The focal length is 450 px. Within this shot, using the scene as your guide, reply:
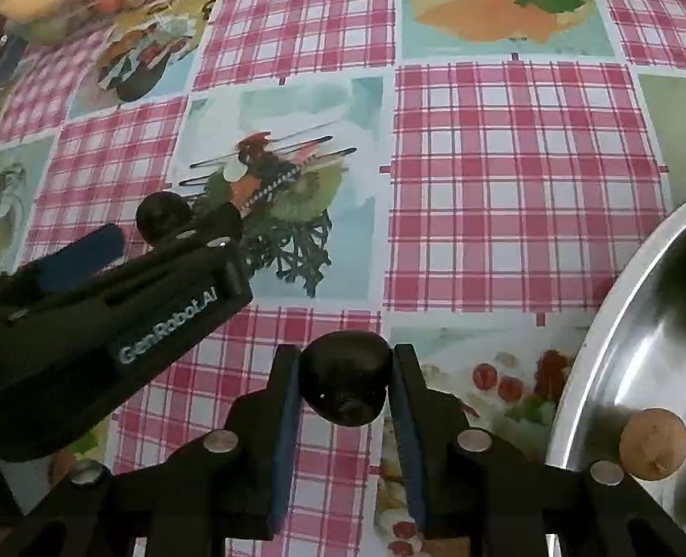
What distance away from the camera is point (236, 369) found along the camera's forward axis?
185 millimetres

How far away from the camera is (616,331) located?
121mm

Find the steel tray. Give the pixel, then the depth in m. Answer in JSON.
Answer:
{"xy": [616, 326], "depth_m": 0.120}

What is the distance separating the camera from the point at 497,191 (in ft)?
0.576

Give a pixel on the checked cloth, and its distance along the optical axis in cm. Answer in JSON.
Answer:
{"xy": [515, 153], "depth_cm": 17.8}

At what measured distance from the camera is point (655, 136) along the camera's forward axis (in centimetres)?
16.1

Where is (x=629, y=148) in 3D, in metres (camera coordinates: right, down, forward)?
(0.130, -0.056, 0.164)

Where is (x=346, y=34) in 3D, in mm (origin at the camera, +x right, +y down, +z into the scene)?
(2, -136, 221)

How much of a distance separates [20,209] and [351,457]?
0.287m

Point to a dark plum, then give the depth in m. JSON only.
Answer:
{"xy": [348, 378], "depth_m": 0.111}

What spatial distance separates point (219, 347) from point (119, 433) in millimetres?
73

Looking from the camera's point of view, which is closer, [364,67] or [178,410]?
[178,410]

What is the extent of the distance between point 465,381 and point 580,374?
4.9 cm

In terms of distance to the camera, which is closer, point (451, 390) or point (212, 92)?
point (451, 390)

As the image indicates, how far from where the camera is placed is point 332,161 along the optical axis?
0.659ft

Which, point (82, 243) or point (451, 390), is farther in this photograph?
point (82, 243)

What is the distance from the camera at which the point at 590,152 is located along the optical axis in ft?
0.552

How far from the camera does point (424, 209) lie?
7.19 inches

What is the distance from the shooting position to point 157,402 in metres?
0.190

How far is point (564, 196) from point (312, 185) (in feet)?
0.368
